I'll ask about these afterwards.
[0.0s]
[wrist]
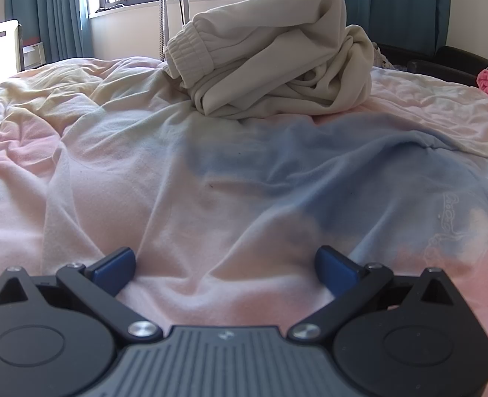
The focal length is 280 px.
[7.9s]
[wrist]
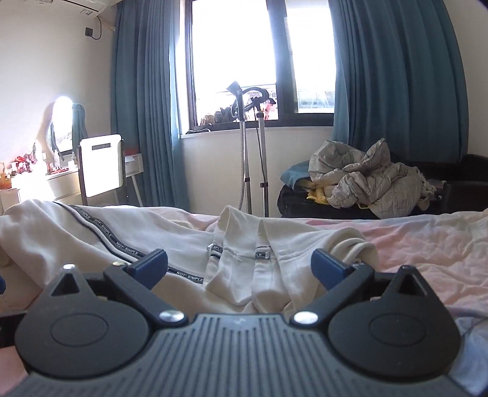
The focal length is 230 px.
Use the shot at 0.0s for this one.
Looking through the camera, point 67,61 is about 42 centimetres away.
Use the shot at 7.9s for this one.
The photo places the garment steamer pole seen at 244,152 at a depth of 136 centimetres.
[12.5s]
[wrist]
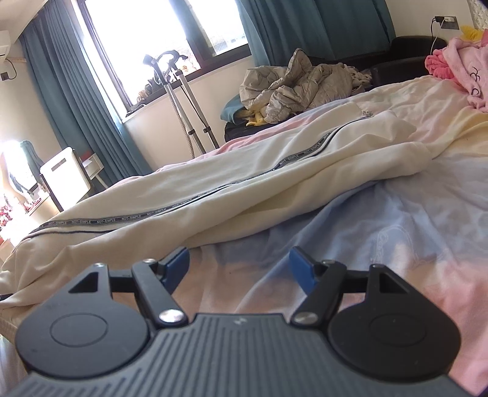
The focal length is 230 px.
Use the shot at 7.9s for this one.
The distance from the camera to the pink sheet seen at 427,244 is 34 centimetres.
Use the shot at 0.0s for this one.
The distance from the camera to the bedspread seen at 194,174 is 19 centimetres.
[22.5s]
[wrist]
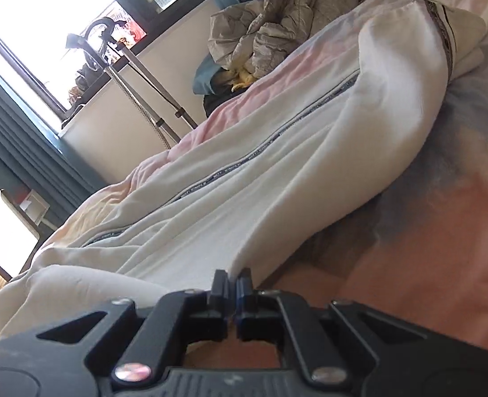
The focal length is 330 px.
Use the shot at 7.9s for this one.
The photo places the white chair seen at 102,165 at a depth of 117 centimetres.
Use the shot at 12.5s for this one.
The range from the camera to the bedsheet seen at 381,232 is 21 centimetres.
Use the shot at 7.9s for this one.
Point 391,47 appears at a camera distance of 107 centimetres.
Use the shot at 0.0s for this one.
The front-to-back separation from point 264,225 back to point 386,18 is 112 centimetres.
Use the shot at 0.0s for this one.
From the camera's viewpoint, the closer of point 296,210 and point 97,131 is point 296,210.
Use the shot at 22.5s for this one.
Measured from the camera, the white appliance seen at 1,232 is 118 centimetres away.
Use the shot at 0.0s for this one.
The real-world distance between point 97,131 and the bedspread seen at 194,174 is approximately 12 centimetres.
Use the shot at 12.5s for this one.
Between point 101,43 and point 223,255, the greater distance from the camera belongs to point 101,43.
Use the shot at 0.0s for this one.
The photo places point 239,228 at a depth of 15 centimetres.
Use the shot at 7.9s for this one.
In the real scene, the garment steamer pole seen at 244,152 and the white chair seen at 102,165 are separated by 87 centimetres, point to point.
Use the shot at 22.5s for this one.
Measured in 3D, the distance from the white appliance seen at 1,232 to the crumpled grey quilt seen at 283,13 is 151 centimetres.
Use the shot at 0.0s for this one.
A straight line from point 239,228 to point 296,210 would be 4 centimetres long.
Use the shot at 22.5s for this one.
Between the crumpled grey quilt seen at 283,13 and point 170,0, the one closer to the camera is the crumpled grey quilt seen at 283,13.
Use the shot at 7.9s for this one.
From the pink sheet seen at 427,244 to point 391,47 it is 152 centimetres.
